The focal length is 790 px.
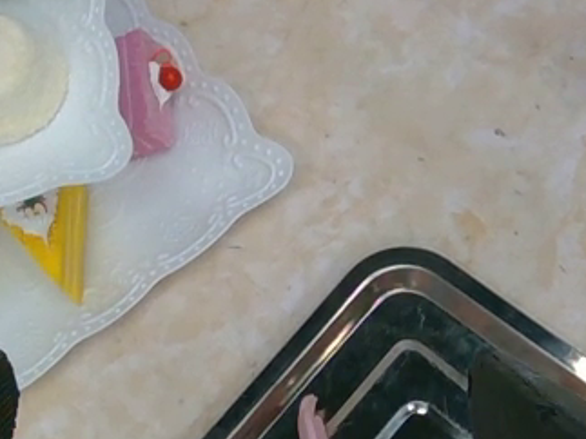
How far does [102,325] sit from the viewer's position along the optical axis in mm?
407

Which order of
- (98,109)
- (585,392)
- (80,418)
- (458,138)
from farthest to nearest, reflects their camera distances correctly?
(458,138) > (80,418) > (585,392) > (98,109)

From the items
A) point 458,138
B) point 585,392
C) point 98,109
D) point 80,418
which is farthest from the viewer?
point 458,138

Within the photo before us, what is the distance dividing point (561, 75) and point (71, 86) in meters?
0.268

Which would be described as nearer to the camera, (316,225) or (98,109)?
(98,109)

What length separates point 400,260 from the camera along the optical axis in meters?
0.409

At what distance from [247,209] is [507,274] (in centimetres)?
13.8

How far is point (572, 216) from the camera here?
414 millimetres

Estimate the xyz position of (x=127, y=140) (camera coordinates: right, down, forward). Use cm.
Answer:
(-6.5, -3.1, 30.7)

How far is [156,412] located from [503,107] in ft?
0.821

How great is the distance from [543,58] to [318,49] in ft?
0.418

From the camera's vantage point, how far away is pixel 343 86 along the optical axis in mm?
465

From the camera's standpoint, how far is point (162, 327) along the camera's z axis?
1.377ft

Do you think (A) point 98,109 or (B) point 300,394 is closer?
(A) point 98,109

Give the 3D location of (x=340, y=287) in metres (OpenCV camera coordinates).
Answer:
(0.023, 0.036, 0.408)

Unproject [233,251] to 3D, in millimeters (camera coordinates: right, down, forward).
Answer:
(-34, 18, 432)

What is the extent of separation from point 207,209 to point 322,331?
9.5cm

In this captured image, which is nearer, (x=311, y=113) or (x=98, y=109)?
(x=98, y=109)

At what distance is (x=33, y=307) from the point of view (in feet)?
1.406

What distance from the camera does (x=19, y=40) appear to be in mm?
314

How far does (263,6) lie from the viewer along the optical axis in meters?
0.496

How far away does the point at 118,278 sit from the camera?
0.429 meters

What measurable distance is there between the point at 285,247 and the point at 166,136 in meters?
0.095
